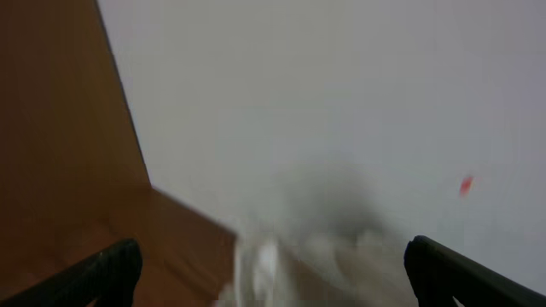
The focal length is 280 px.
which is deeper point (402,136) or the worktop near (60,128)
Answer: Out of point (402,136) and the worktop near (60,128), the one further from the camera is the worktop near (60,128).
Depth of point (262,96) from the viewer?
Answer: The estimated depth of point (262,96) from the camera is 9.0in.
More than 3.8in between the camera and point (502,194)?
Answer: yes
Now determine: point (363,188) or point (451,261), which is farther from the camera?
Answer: Ranking point (363,188) and point (451,261) by depth, the farther comes out as point (363,188).
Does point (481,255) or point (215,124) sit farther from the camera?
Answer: As for point (481,255) and point (215,124), the farther away is point (215,124).
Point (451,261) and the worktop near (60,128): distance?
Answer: The actual distance between point (451,261) and the worktop near (60,128) is close to 13.6in.
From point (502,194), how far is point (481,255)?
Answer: From point (502,194) to point (481,255) it is 2.0in.
